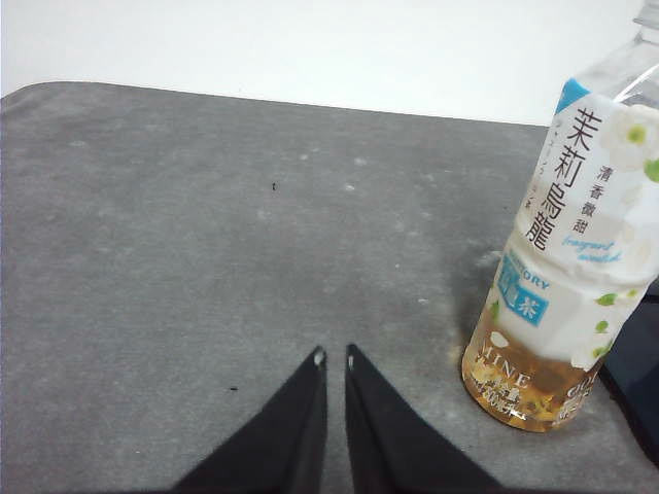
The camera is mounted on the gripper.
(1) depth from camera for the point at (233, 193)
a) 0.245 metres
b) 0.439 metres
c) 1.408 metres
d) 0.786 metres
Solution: b)
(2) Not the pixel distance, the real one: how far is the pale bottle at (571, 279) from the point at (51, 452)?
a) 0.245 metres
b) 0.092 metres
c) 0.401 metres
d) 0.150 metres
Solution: a)
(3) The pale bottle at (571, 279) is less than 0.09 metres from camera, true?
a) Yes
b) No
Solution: b)
